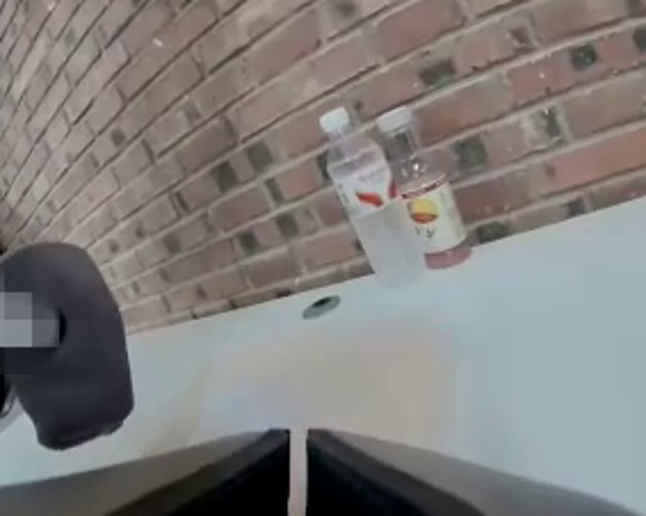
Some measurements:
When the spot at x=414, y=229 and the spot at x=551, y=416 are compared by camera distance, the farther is the spot at x=414, y=229.
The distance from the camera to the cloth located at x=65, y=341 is 15 centimetres.
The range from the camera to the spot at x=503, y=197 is 43 centimetres.
